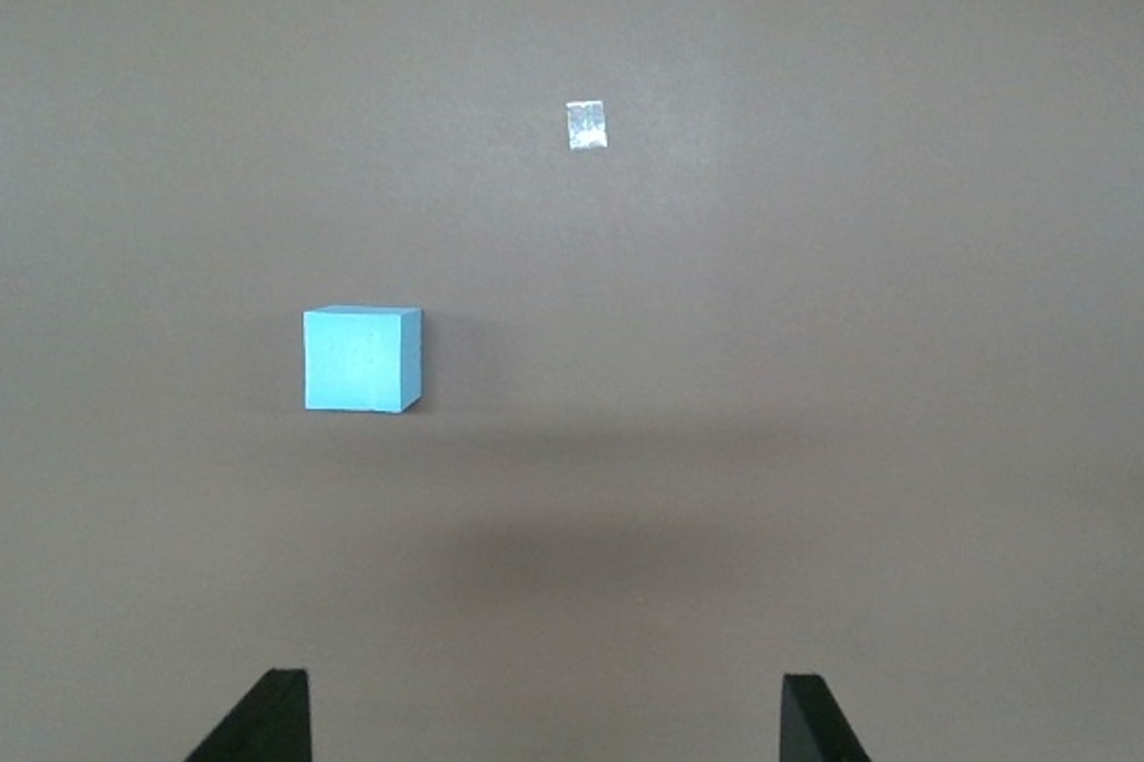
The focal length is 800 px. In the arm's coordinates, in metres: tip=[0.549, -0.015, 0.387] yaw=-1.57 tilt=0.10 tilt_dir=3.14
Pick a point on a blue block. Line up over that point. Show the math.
Blue block: pixel (360, 347)
Spot straight below the gripper: (584, 373)
Error right in the picture ≈ -0.137 m
Error up in the picture ≈ 0.027 m
Picture right, in the arm's axes = (cos(yaw), sin(yaw)) = (cos(-1.57), sin(-1.57)) = (0.001, -1.000)
Picture up, in the arm's axes = (-sin(yaw), cos(yaw)) = (1.000, 0.001)
Move = error right × picture right + error up × picture up = -0.137 × (0.001, -1.000) + 0.027 × (1.000, 0.001) = (0.027, 0.137) m
Goal = tip + move = (0.549, -0.015) + (0.027, 0.137) = (0.576, 0.122) m
Length of the move = √(0.027² + 0.137²) = 0.140 m
Lined up to begin with (within 0.02 m)? 0.140 ≥ 0.02, so no
